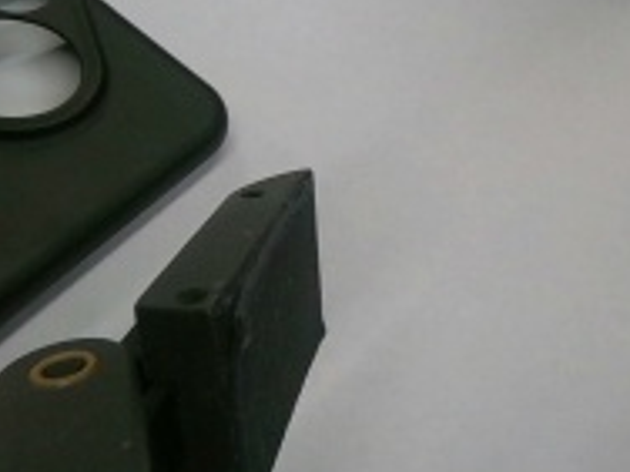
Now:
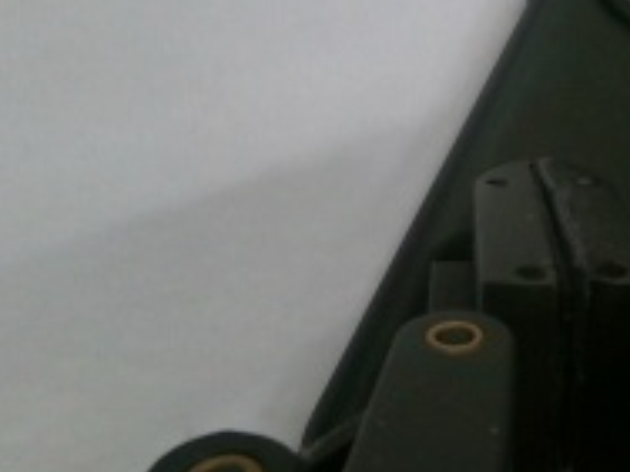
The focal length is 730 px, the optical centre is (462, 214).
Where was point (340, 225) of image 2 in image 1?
out of view
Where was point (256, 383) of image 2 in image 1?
out of view
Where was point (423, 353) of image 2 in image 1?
on the gripper
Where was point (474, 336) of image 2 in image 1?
on the gripper
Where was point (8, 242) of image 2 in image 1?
out of view
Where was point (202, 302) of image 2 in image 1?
out of view
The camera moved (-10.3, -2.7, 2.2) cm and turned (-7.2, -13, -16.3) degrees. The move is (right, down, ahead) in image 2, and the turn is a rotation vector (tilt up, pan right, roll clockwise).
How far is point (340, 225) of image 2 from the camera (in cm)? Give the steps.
Same point in image 1: out of view, so can't triangulate
Depth by eye ≈ 12.0 cm
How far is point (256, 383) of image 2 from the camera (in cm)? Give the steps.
Same point in image 1: out of view, so can't triangulate
Depth by eye ≈ 10.8 cm
